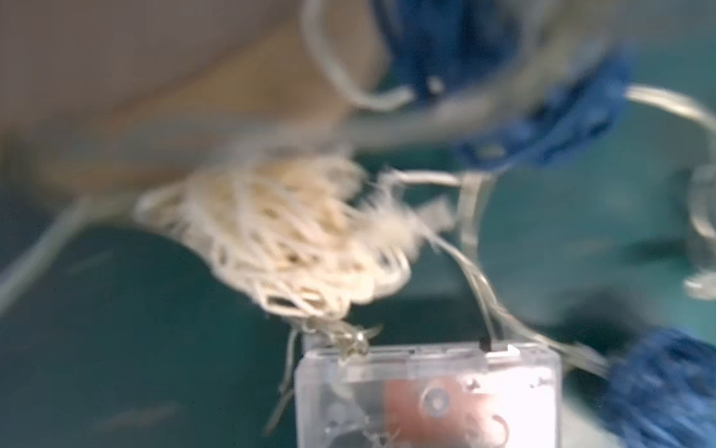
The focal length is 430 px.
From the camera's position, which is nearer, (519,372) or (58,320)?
(519,372)

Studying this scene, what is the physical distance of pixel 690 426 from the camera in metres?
0.08

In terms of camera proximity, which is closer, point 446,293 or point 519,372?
point 519,372

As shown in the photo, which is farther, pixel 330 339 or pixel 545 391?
pixel 330 339

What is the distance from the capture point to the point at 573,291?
96 mm

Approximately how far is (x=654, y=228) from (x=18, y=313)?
143mm

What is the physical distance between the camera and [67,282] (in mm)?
102

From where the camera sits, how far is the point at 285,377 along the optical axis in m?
0.10

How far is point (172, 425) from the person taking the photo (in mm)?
99

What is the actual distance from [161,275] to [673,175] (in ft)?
0.40

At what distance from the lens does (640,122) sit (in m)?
0.10

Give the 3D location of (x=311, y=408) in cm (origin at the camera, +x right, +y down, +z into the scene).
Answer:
(-0.8, 3.3, 8.0)

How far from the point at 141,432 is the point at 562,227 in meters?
0.10

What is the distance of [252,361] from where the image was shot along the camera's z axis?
9.9 cm

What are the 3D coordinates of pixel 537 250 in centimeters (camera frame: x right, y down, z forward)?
(4.3, 0.6, 9.7)

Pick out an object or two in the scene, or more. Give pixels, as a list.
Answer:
- string lights (292, 232)

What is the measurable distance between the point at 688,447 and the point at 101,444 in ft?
0.43

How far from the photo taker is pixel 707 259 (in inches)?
3.73
